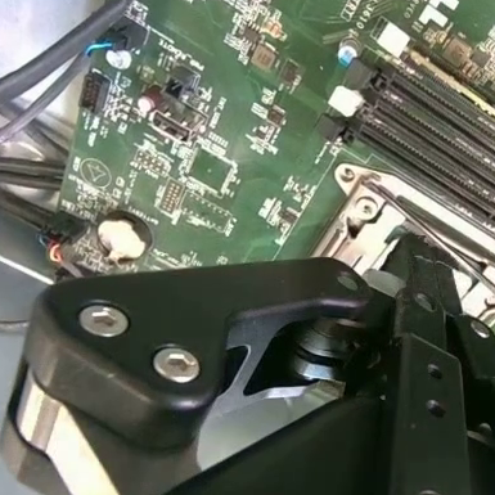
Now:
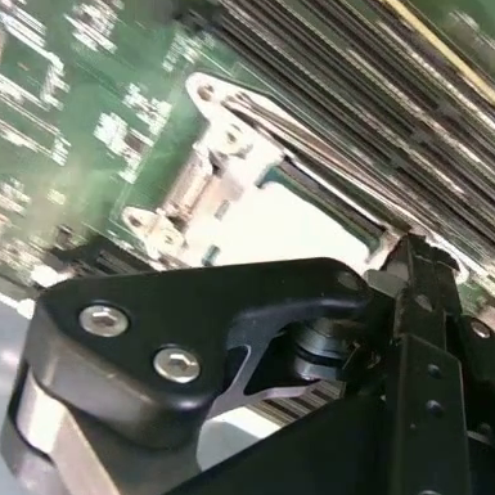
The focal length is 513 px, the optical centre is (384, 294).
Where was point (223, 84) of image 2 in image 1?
[360, 169]
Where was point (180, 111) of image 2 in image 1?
[327, 191]
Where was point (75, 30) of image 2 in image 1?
[250, 142]
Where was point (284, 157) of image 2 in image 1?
[406, 219]
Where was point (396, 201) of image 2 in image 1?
[492, 242]
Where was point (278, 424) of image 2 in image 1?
hidden
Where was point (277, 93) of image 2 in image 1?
[401, 173]
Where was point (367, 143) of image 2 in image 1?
[470, 202]
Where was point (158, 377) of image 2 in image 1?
on the gripper
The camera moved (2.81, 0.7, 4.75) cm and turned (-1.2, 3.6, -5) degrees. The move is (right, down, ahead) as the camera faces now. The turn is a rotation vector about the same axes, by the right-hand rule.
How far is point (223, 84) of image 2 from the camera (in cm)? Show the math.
Match in image 1: (360, 169)
Lens distortion: small
Without the rotation = (360, 169) rotated by (1.2, -3.6, 5) degrees = (339, 154)
Parallax in x = 339 − 223 = 116 px
Pixels from centre = 339 − 384 = -45 px
Depth = (focal length × move right − pixels from centre × move ahead) ÷ parallax = (513 × 2.81 − (-45) × 4.75) ÷ 116 = (1441.53 − (-213.75)) ÷ 116 = 1655.28 ÷ 116 = 14.3 cm
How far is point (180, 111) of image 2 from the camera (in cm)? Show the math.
Match in image 1: (327, 191)
Lens distortion: small
Without the rotation = (327, 191) rotated by (1.2, -3.6, 5) degrees = (304, 173)
Parallax in x = 304 − 180 = 124 px
Pixels from centre = 304 − 384 = -80 px
Depth = (focal length × move right − pixels from centre × move ahead) ÷ parallax = (513 × 2.81 − (-80) × 4.75) ÷ 124 = (1441.53 − (-380)) ÷ 124 = 1821.53 ÷ 124 = 14.7 cm
